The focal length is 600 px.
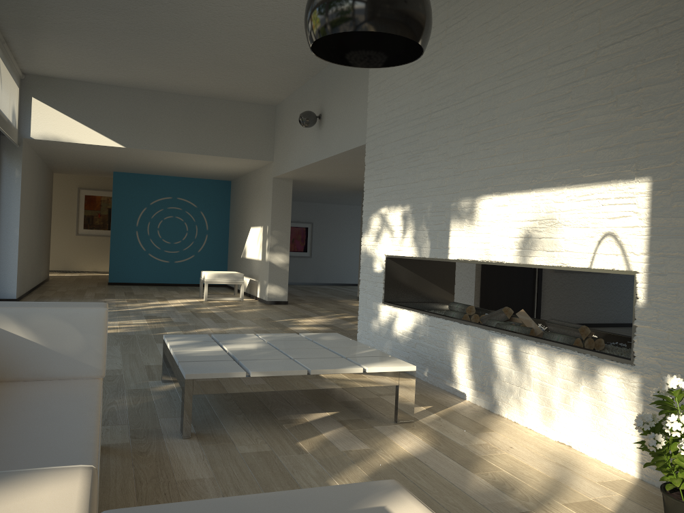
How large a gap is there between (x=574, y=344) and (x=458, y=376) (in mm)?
872

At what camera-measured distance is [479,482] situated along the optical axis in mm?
2469

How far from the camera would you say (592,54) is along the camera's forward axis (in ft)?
9.54

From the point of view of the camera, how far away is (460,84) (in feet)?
13.2

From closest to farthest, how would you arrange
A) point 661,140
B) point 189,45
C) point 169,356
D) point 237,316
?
point 661,140 → point 169,356 → point 189,45 → point 237,316

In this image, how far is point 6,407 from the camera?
194 cm

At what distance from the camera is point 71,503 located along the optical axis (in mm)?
636

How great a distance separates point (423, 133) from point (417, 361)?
1.68 metres

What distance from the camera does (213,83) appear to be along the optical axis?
8.07 metres

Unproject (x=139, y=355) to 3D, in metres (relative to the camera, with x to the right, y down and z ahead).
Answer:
(-1.61, 0.79, 4.80)

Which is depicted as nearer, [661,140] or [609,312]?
[661,140]

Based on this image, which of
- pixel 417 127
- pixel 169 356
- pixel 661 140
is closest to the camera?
pixel 661 140

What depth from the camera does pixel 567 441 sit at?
2984mm

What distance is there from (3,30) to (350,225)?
9265mm

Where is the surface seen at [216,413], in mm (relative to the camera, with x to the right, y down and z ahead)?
(-684, 852, 3301)

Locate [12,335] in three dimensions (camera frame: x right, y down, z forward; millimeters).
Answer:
(-1239, 297, 2277)

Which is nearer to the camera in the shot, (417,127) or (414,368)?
(414,368)

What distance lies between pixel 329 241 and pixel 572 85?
1151 cm

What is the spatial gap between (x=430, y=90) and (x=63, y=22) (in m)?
3.95

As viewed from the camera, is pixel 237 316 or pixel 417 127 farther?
pixel 237 316

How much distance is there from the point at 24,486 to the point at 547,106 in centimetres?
310

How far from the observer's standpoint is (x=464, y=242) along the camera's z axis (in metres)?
3.90

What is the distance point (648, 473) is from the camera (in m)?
2.55
